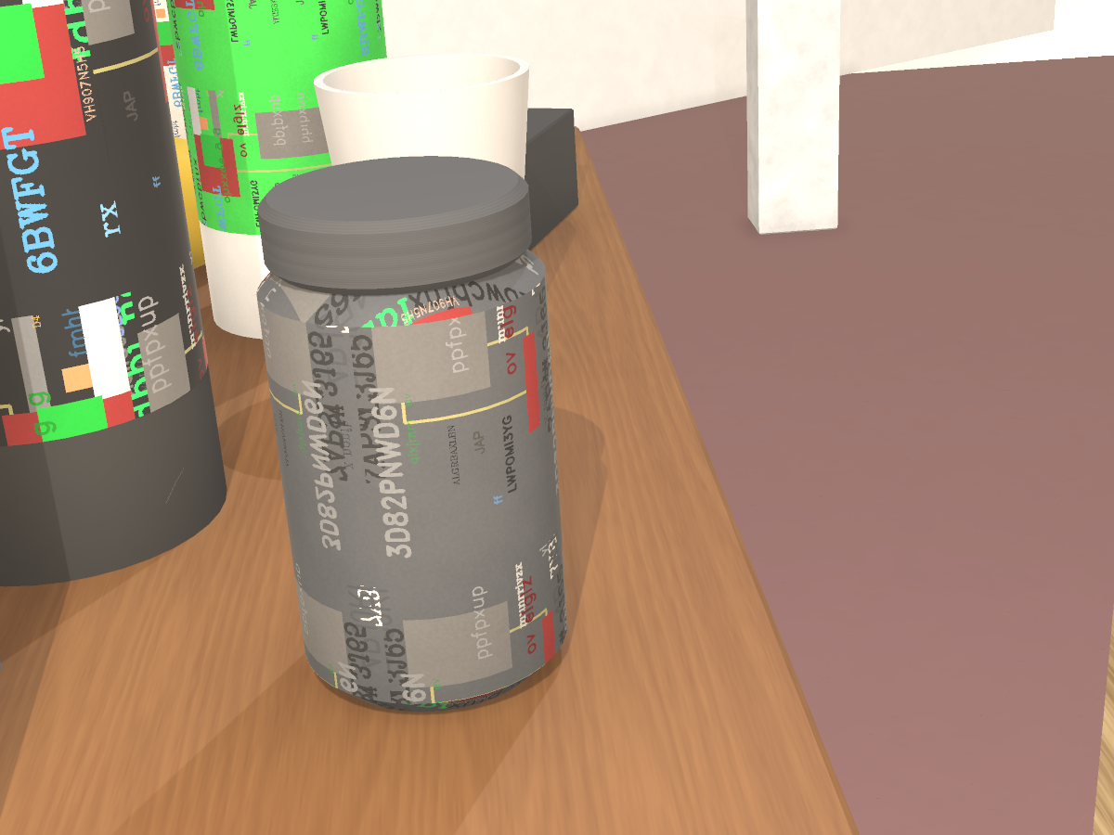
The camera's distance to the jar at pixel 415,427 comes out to 31.6 cm.
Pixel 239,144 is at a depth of 55.5 cm.
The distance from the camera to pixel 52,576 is 41.4 cm.
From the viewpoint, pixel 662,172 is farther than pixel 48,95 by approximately 368.0 cm.
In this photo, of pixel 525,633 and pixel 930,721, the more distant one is pixel 930,721.
